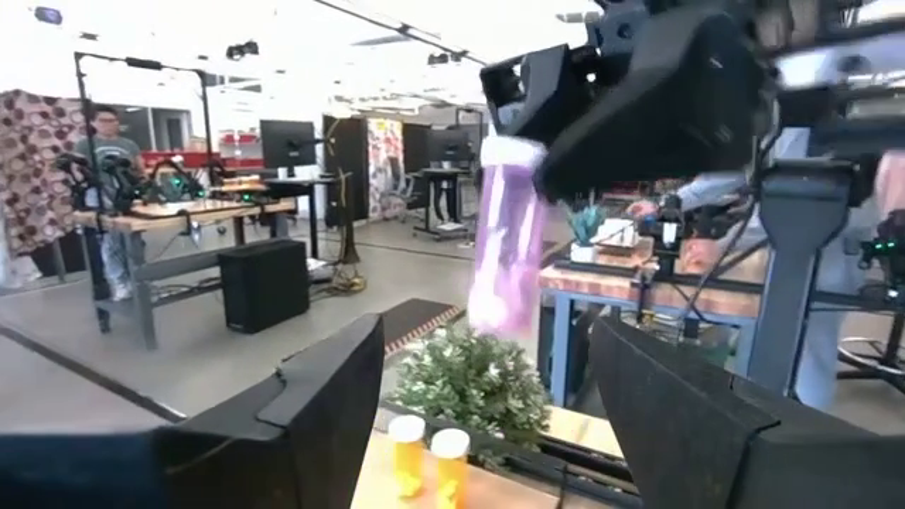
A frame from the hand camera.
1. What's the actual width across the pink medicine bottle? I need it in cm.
~1.5 cm.
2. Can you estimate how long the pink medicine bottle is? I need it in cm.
~4.6 cm.
